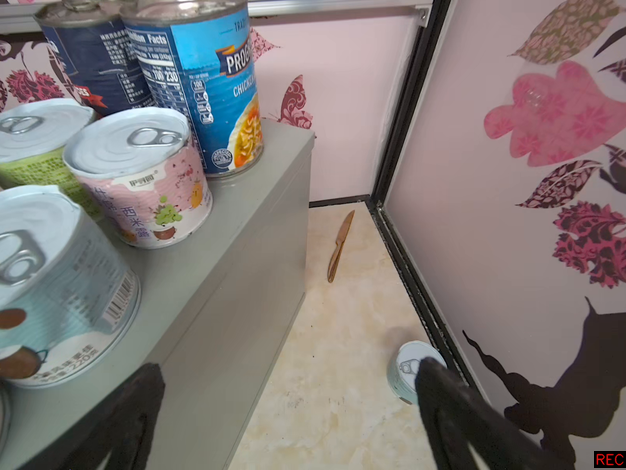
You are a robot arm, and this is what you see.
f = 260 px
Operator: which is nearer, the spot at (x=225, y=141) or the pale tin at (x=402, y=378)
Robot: The spot at (x=225, y=141) is closer.
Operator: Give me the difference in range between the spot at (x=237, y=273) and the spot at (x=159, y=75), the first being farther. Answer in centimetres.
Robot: Looks like 4.8 centimetres.
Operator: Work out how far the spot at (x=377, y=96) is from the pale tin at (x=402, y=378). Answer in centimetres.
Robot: Close to 52.2 centimetres.
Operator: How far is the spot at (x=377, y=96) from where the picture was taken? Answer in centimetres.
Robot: Maybe 59.6 centimetres.
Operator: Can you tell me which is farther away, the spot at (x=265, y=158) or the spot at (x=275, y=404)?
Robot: The spot at (x=275, y=404), I'd say.
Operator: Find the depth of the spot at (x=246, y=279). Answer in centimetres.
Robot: Depth: 23.0 centimetres.
